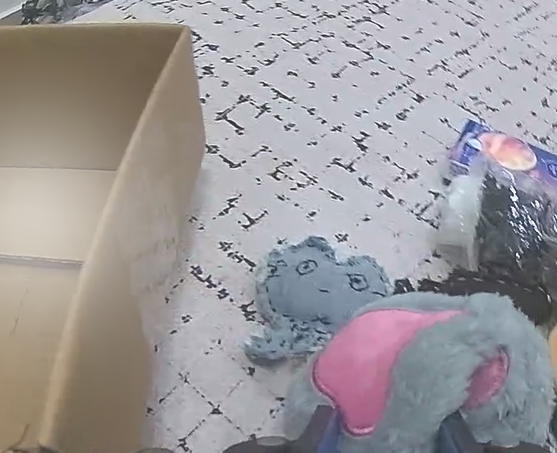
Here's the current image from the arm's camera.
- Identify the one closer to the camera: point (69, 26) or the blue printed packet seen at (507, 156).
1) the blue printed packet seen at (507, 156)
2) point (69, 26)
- 2) point (69, 26)
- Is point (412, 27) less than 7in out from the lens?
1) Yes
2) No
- 2) No
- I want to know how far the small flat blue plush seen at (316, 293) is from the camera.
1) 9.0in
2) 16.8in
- 1) 9.0in
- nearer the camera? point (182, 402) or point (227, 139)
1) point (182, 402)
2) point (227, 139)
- 1) point (182, 402)
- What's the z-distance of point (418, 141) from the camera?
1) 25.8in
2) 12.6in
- 2) 12.6in
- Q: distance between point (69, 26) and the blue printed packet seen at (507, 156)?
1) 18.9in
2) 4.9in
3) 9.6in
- 3) 9.6in
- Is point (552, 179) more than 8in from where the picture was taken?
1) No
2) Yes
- 2) Yes
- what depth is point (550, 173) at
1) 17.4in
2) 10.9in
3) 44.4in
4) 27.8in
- 2) 10.9in
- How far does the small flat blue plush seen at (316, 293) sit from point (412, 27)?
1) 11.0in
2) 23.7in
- 1) 11.0in
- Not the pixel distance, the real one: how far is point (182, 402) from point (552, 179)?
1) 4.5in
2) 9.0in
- 2) 9.0in
